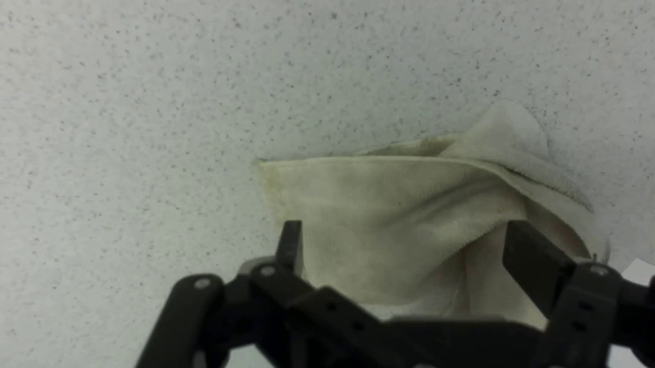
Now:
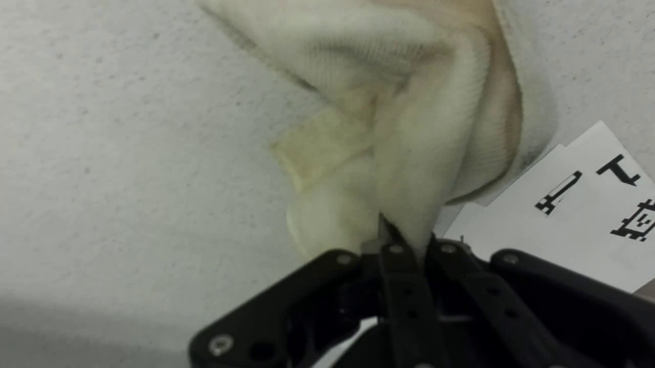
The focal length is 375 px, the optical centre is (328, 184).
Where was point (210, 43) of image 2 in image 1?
hidden
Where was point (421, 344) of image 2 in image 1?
on the gripper
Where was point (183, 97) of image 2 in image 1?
hidden
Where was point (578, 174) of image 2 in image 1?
hidden
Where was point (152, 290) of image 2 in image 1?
out of view
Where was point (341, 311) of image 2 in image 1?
on the gripper
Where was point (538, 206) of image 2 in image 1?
hidden
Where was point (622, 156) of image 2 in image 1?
out of view
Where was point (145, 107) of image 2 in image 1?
hidden
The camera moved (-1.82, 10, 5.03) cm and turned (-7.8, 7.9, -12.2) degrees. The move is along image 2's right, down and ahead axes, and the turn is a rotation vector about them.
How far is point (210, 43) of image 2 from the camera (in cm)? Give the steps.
Same point in image 1: hidden, so can't triangulate
Depth ≈ 20.8 cm
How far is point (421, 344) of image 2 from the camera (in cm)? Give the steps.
Same point in image 1: it moves with the camera, so can't triangulate
Depth ≈ 7.7 cm
